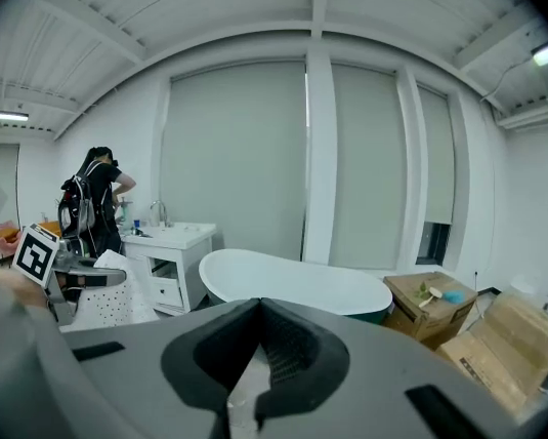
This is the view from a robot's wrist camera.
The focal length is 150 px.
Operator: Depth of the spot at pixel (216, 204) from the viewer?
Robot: Approximately 1434mm.
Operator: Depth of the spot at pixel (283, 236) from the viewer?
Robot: Approximately 1445mm.
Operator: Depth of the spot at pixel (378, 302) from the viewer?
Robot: Approximately 820mm.
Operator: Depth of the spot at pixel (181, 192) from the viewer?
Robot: Approximately 1436mm.
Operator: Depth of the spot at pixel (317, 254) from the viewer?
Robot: Approximately 1287mm.
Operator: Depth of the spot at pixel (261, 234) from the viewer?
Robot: Approximately 1453mm.
